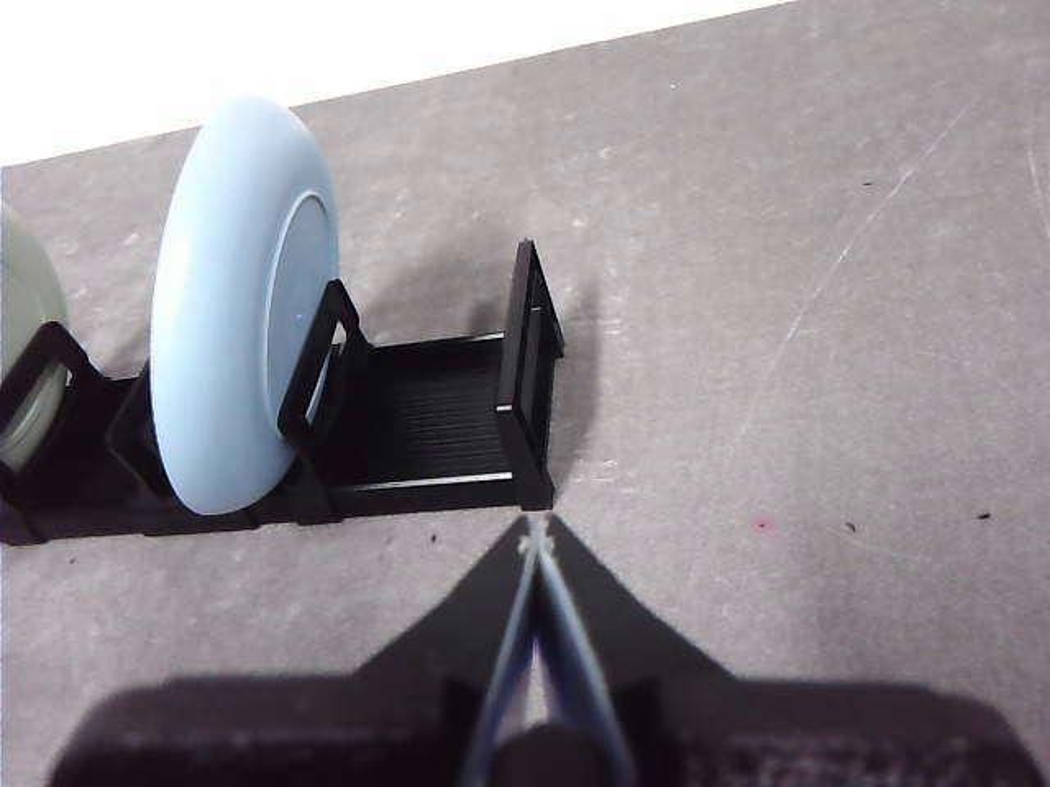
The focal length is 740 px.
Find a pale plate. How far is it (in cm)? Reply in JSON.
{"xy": [250, 245], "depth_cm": 28.7}
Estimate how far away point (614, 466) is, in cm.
37.7
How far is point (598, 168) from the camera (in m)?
0.563
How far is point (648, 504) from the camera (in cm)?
35.7
